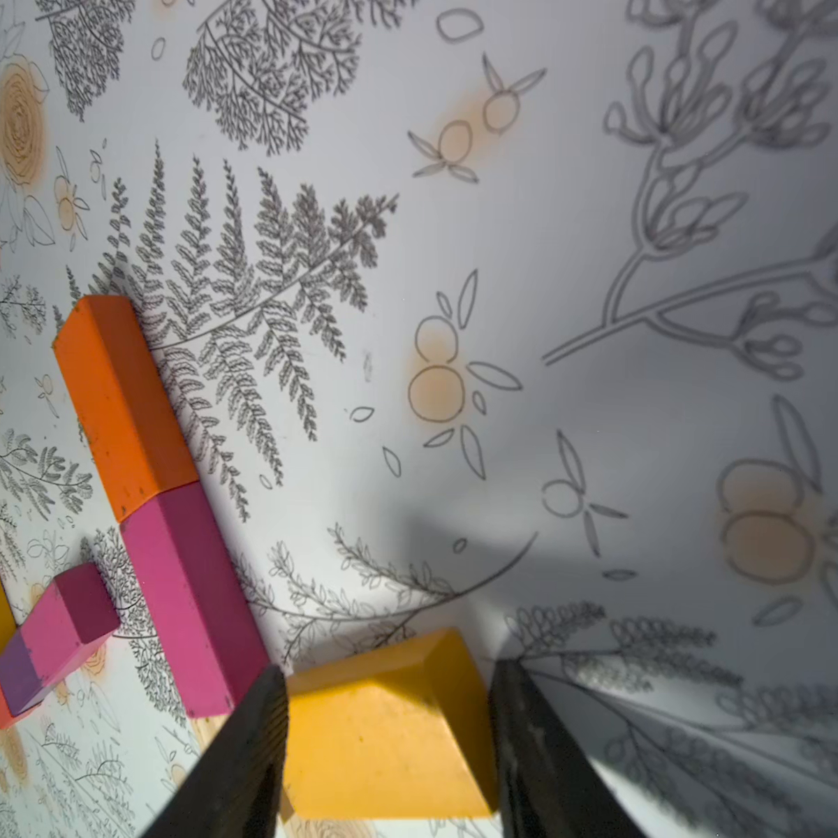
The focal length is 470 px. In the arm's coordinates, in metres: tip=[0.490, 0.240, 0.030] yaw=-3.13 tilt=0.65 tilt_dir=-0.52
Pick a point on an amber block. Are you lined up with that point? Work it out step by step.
Amber block: pixel (384, 740)
Where the gripper would land, going straight down: (388, 690)
Offset right in the picture: about -0.001 m
Offset up in the picture: about -0.012 m
Picture right, in the arm's axes = (cos(yaw), sin(yaw)) = (cos(-3.13), sin(-3.13)) = (-1.000, -0.012)
Picture up, in the arm's axes = (-sin(yaw), cos(yaw)) = (0.012, -1.000)
Move = offset right * picture right + offset up * picture up = -0.001 * (-1.000, -0.012) + (-0.012) * (0.012, -1.000) = (0.001, 0.012) m
Goal = tip + move = (0.490, 0.240) + (0.001, 0.012) = (0.491, 0.252) m
Distance to move = sqrt(0.001^2 + 0.012^2) = 0.012 m
Lined up (within 0.02 m)? 0.012 < 0.02, so yes
